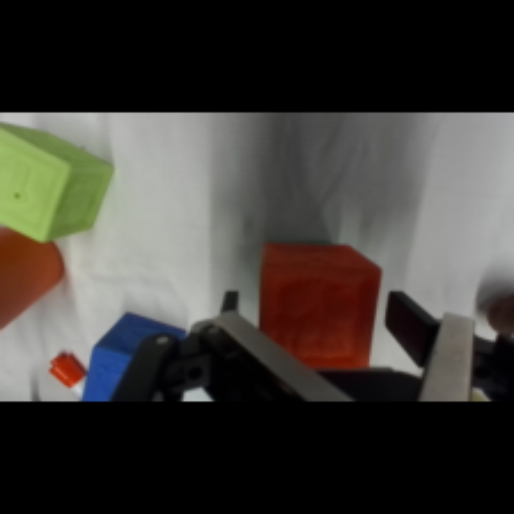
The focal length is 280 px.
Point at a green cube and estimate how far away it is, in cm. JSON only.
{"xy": [51, 189], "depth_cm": 16.5}
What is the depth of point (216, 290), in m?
0.23
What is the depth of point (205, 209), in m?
0.21
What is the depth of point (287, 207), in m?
0.21
